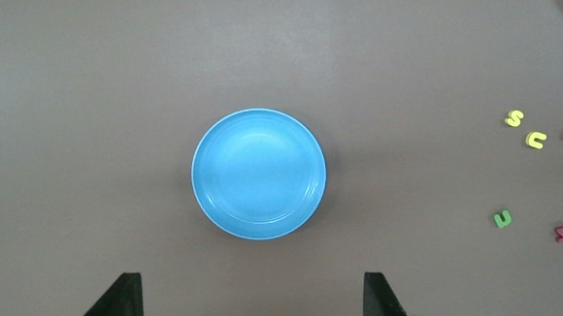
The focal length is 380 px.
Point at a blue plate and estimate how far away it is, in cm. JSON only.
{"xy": [258, 161], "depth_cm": 57.2}
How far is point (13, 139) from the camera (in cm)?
57.6
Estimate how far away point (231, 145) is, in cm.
56.9
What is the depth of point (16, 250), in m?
0.60
